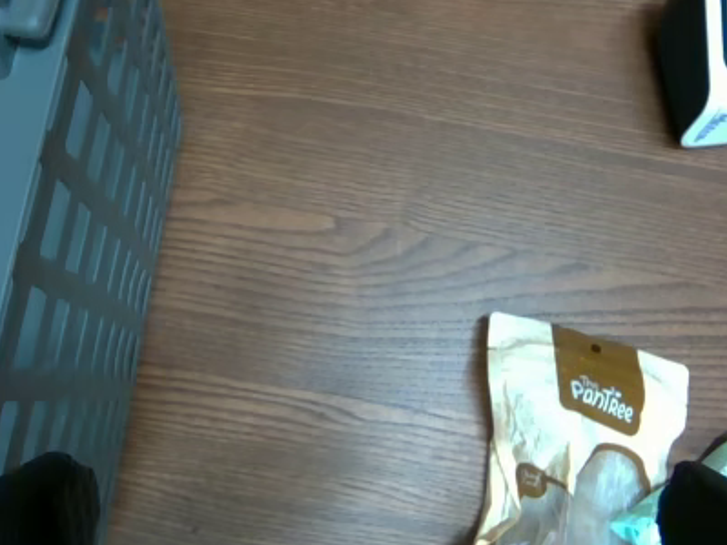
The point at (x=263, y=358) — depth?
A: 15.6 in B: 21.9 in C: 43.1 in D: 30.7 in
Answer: A
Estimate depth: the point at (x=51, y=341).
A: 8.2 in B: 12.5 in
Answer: A
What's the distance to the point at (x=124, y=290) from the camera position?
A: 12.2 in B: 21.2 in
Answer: A
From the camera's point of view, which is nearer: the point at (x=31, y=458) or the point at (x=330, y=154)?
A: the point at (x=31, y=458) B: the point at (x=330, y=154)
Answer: A
